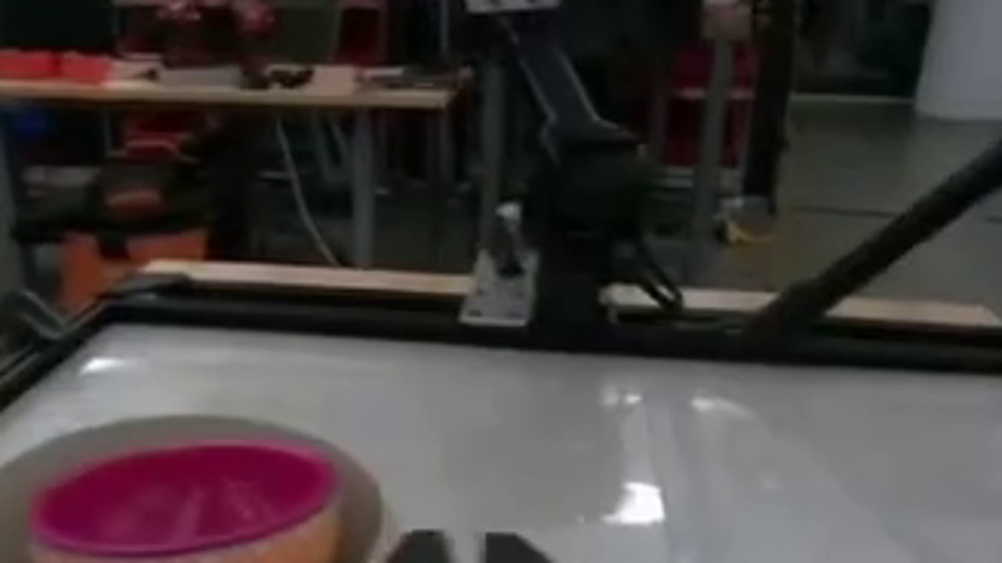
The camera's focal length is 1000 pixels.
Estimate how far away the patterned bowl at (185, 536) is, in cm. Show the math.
True size ≈ 11.1 cm
Edges: (32, 541), (336, 541)
Size in the image = 336 − 32 = 304 px
Distance = focal length × true size ÷ size in the image = 1000 × 11.1 ÷ 304 = 36.5 cm
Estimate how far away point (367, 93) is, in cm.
259.4
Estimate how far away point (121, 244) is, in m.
2.73
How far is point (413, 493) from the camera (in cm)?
55.5
